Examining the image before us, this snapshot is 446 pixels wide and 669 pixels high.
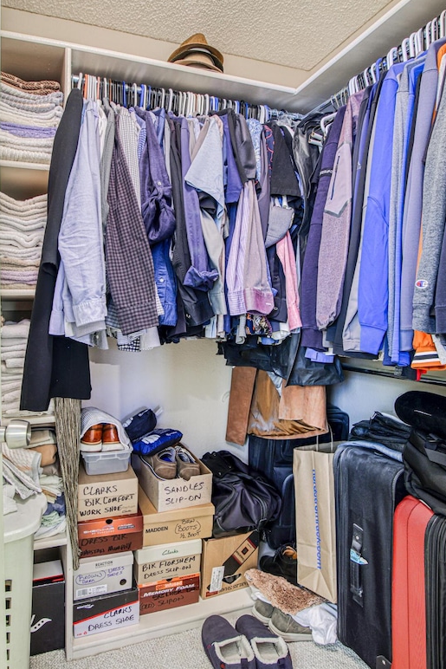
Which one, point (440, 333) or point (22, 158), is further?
point (22, 158)

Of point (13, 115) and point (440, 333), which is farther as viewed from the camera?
point (13, 115)

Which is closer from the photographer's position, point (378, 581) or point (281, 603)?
point (378, 581)

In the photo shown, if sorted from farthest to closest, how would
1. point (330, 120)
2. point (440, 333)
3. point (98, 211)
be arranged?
point (330, 120), point (98, 211), point (440, 333)

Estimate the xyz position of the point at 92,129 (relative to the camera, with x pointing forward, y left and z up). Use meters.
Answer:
(1.52, 0.42, 0.66)

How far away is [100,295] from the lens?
4.55ft

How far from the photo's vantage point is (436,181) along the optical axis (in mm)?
1183

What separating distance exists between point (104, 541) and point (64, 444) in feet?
1.39

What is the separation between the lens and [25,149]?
1.58 metres

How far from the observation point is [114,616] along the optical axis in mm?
1767

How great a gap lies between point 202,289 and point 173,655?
1351mm

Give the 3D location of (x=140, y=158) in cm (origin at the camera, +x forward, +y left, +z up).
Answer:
(163, 29, 61)

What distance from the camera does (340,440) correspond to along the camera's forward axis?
224 cm

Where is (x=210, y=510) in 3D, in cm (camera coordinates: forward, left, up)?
(191, 5, -73)

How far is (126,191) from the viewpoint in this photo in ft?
4.99

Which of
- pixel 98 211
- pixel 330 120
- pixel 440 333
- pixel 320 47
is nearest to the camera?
pixel 440 333

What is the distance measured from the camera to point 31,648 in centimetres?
166

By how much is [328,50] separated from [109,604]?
2.54m

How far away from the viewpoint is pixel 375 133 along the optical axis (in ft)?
4.63

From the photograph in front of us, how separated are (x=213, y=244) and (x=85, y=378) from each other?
624 millimetres

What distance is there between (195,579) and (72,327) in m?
1.20

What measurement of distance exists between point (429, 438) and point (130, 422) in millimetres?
1291

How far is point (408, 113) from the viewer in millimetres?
1348
